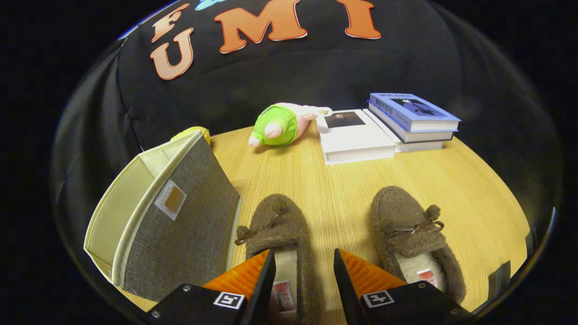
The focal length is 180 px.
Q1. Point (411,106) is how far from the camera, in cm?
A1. approximately 34.8 cm

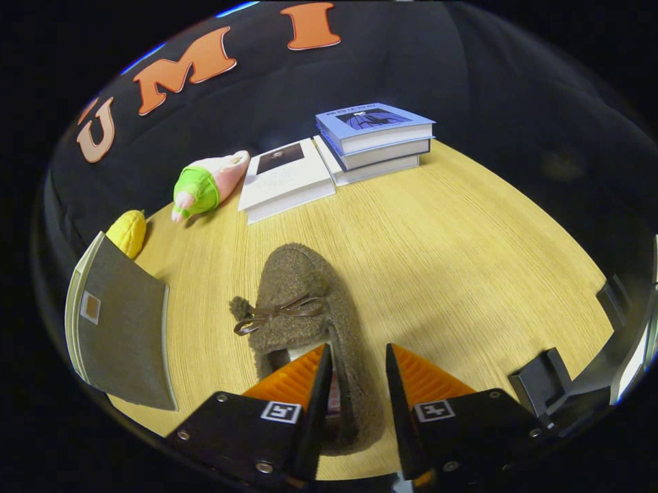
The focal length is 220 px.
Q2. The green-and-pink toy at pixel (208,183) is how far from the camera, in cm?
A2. approximately 38.5 cm

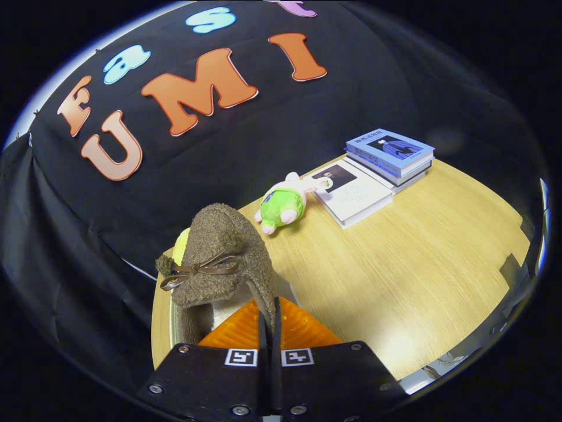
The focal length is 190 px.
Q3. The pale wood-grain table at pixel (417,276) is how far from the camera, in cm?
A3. approximately 27.7 cm

